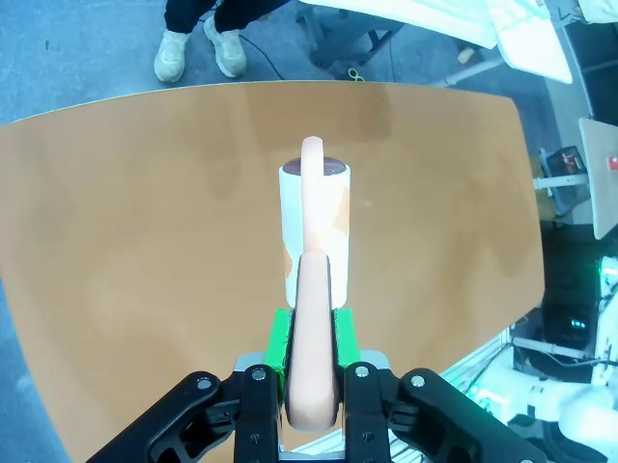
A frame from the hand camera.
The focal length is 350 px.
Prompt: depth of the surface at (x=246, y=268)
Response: From the viewpoint of this photo, the surface at (x=246, y=268) is 49.4 cm away.

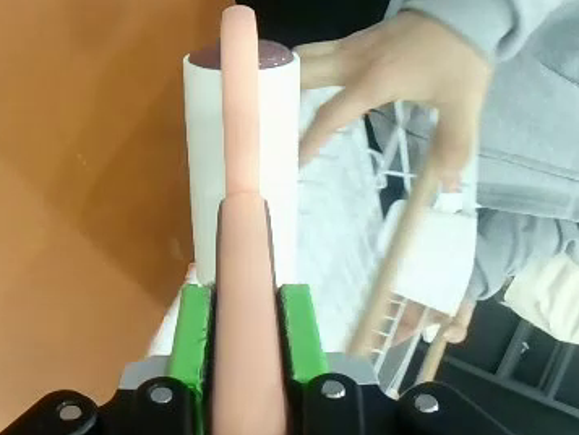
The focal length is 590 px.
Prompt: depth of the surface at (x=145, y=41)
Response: From the viewpoint of this photo, the surface at (x=145, y=41) is 48.8 cm away.

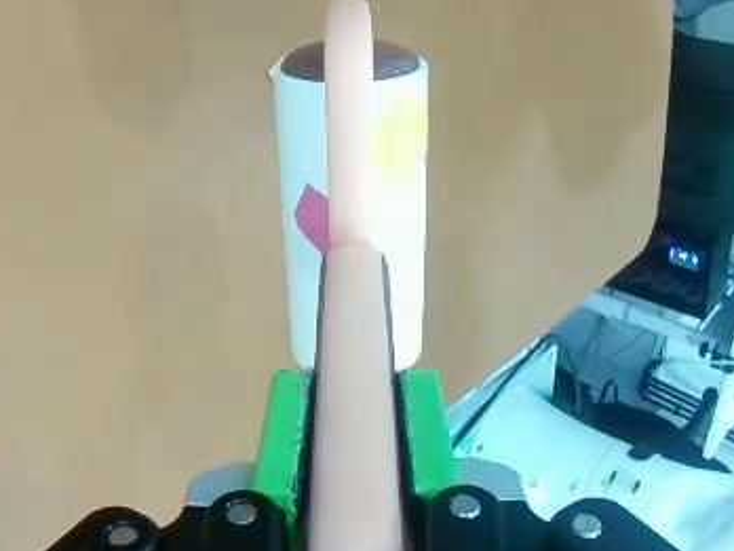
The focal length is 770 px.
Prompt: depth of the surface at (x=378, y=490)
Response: From the viewpoint of this photo, the surface at (x=378, y=490) is 11.9 cm away.

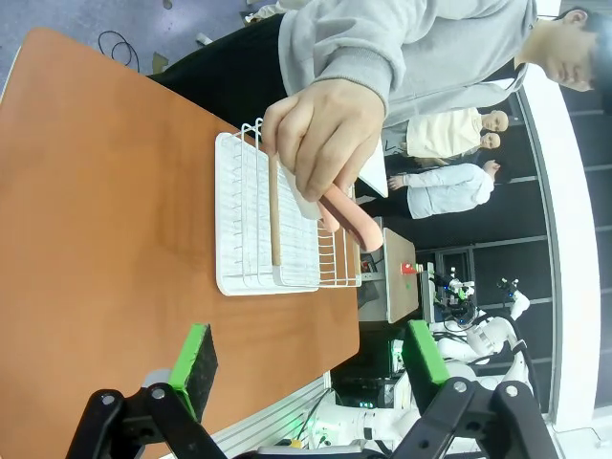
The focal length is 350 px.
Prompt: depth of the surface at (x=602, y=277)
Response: From the viewpoint of this photo, the surface at (x=602, y=277) is 327.0 cm away.

